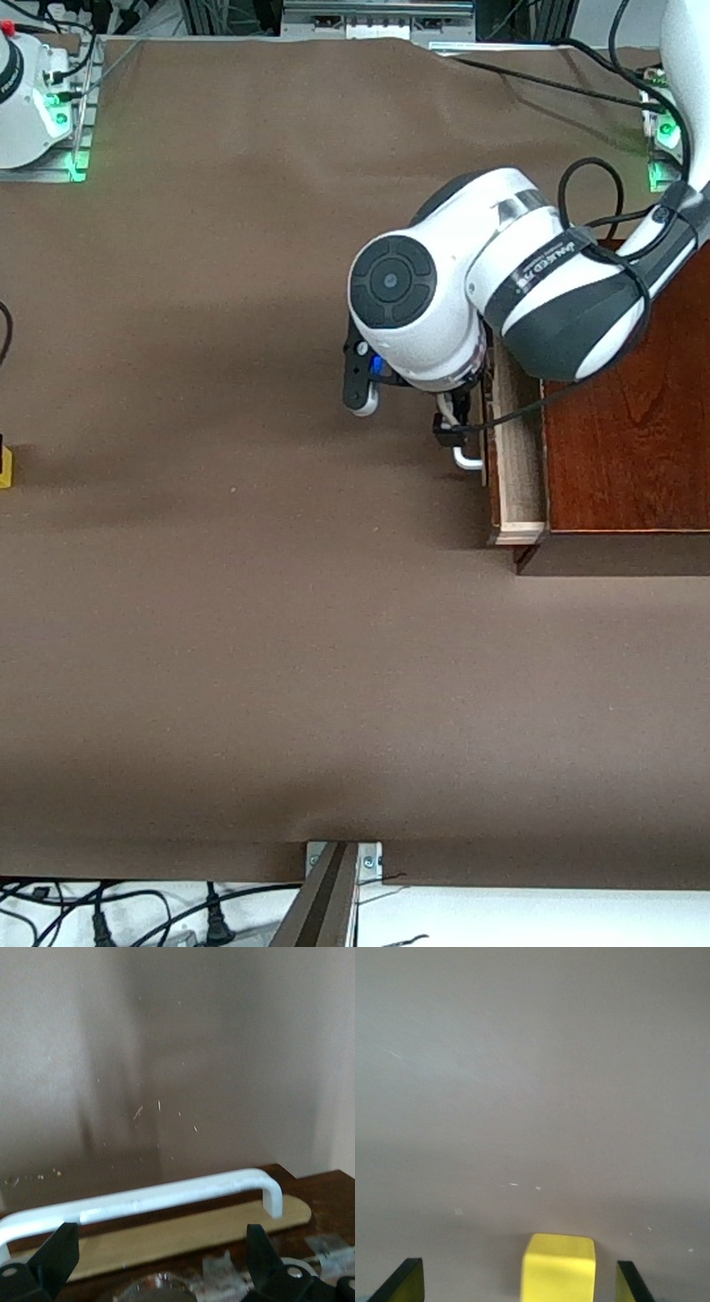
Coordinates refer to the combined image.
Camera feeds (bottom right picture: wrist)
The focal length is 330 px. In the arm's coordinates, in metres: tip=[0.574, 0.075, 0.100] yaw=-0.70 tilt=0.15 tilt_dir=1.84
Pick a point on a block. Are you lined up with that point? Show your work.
Block: at (558, 1281)
Spot straight below the gripper: (545, 1218)
Offset right in the image: about 0.014 m
Offset up in the image: about -0.030 m
Image right, in the arm's axes = (cos(yaw), sin(yaw)) = (cos(-0.70), sin(-0.70)) = (0.765, -0.644)
Image up, in the arm's axes = (-sin(yaw), cos(yaw)) = (0.644, 0.765)
Move = offset right * image right + offset up * image up = 0.014 * (0.765, -0.644) + (-0.030) * (0.644, 0.765) = (-0.009, -0.032) m
New position = tip + move = (0.574, 0.075) + (-0.009, -0.032) = (0.565, 0.043) m
Distance to move = sqrt((-0.009)^2 + (-0.032)^2) = 0.033 m
Lined up (within 0.02 m)? 0.033 >= 0.02, so no
